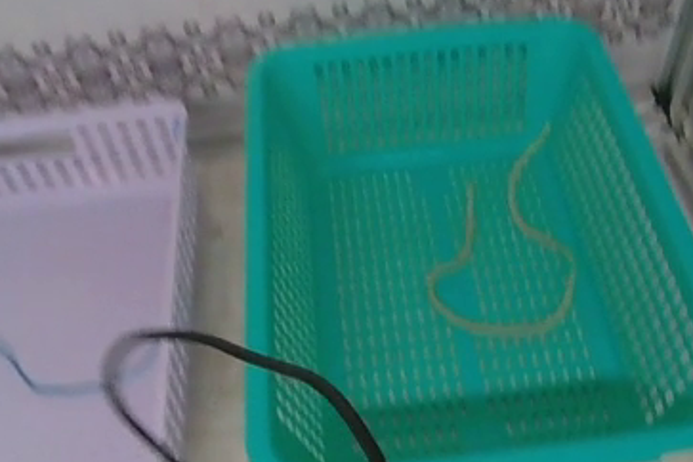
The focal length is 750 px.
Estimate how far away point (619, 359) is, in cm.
49.8
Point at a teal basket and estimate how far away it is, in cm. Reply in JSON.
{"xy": [378, 132], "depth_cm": 61.3}
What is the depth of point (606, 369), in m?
0.498
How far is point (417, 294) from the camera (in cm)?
54.4
